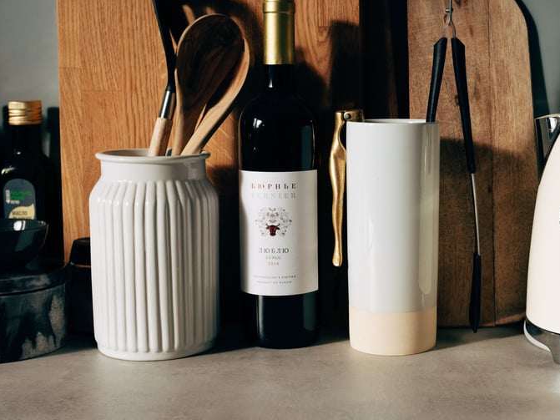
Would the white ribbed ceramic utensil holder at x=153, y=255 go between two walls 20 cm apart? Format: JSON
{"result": true}

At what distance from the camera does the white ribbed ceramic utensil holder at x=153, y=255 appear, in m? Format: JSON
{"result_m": 0.998}

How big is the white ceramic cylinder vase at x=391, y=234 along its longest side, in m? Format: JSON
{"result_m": 0.199}

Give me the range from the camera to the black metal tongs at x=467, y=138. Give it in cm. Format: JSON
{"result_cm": 108.7}

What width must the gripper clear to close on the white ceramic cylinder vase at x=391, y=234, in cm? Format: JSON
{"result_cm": 7.6}

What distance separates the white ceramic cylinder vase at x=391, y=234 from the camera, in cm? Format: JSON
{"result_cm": 101.4}

